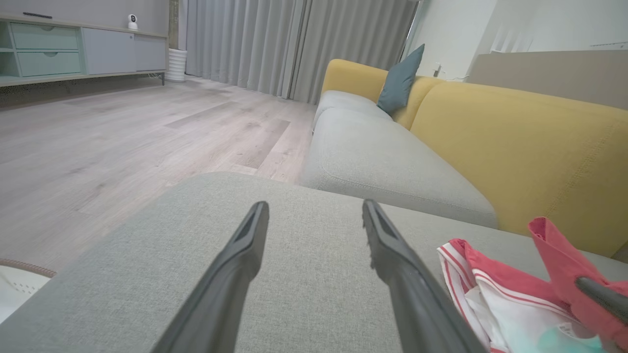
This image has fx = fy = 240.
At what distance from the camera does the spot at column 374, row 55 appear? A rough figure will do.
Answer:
3.34 m
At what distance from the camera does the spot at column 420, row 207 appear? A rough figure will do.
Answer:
0.64 m
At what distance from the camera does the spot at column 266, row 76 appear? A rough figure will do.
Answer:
3.51 m
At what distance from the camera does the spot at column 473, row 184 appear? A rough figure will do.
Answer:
0.86 m
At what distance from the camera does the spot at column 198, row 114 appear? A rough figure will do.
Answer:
1.94 m
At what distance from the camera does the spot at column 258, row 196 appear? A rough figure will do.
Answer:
0.40 m
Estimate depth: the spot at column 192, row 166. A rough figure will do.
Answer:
1.18 m
